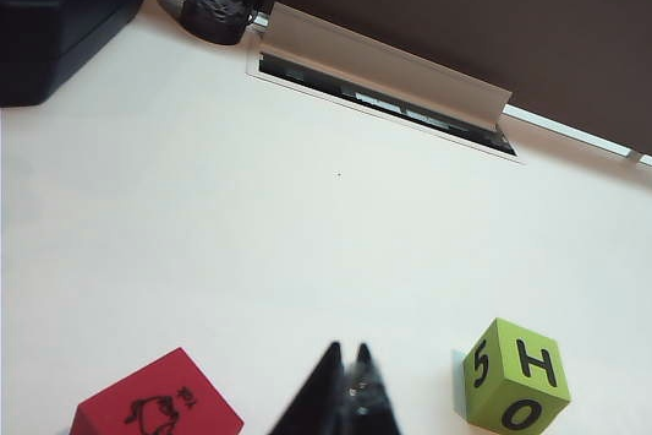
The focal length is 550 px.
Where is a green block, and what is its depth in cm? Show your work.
Location: (515, 378)
Endpoints: (461, 376), (565, 376)
Size in pixels = 565 - 461 = 104 px
Actual size ≈ 7.3 cm
Distance from the camera = focal length · actual size / size in pixels = 550 · 7.3 / 104 = 38.6 cm
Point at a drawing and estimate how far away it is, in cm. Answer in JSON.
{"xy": [157, 406], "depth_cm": 24.3}
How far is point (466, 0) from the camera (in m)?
0.772
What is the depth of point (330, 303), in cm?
40.6
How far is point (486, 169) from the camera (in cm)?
70.7
